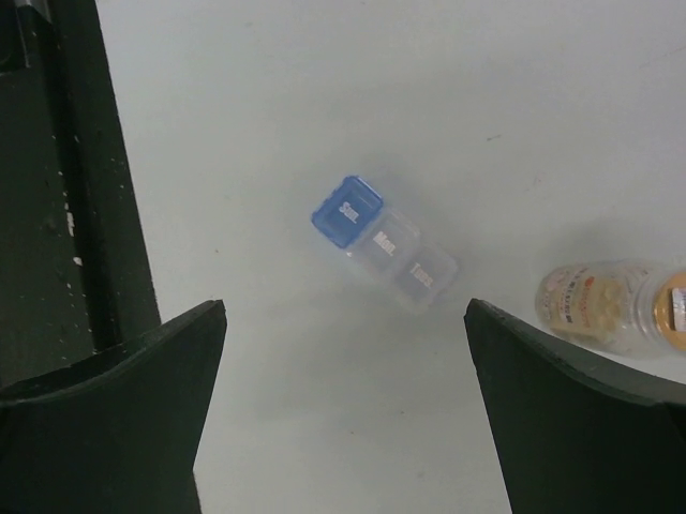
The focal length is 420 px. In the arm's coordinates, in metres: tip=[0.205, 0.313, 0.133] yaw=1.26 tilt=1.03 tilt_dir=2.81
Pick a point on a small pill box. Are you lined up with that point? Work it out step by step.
Small pill box: pixel (356, 218)
Going straight down, the gripper lands at: (340, 311)
Gap right in the image ≈ 0.009 m
Gap up in the image ≈ 0.056 m
Image right, in the arm's axes = (cos(yaw), sin(yaw)) = (cos(1.26), sin(1.26)) = (0.306, 0.952)
Image up, in the arm's axes = (-sin(yaw), cos(yaw)) = (-0.952, 0.306)
Move = gap right · image right + gap up · image up = 0.009 · (0.306, 0.952) + 0.056 · (-0.952, 0.306) = (-0.051, 0.026) m
New position = tip + move = (0.205, 0.313) + (-0.051, 0.026) = (0.154, 0.339) m
Length of the move = √((-0.051)² + 0.026²) = 0.057 m
Lined up (within 0.02 m)? 0.057 ≥ 0.02, so no
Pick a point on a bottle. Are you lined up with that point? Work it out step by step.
Bottle: pixel (623, 307)
Going straight down, the gripper lands at: (340, 311)
Gap right in the image ≈ 0.130 m
Gap up in the image ≈ 0.000 m
Image right, in the arm's axes = (cos(yaw), sin(yaw)) = (cos(1.26), sin(1.26)) = (0.306, 0.952)
Image up, in the arm's axes = (-sin(yaw), cos(yaw)) = (-0.952, 0.306)
Move = gap right · image right + gap up · image up = 0.130 · (0.306, 0.952) + 0.000 · (-0.952, 0.306) = (0.040, 0.124) m
New position = tip + move = (0.205, 0.313) + (0.040, 0.124) = (0.245, 0.437) m
Length of the move = √(0.040² + 0.124²) = 0.130 m
Lined up (within 0.02 m)? 0.130 ≥ 0.02, so no
